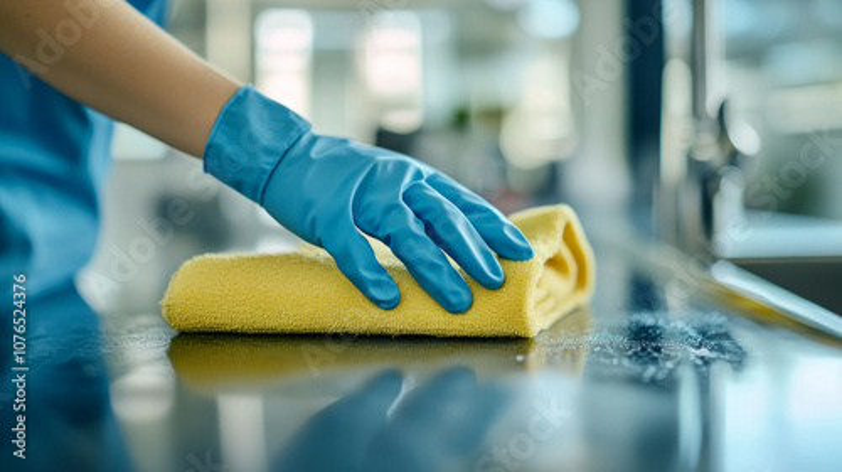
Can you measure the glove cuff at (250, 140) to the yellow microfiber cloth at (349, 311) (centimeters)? 14.5 centimeters
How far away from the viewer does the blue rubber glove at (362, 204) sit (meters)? 0.635 meters
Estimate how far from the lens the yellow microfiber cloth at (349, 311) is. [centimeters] 59.7 centimeters
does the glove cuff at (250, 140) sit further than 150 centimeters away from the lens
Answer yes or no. no
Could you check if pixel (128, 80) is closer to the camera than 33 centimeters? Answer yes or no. no
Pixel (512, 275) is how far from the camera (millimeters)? 593 millimeters
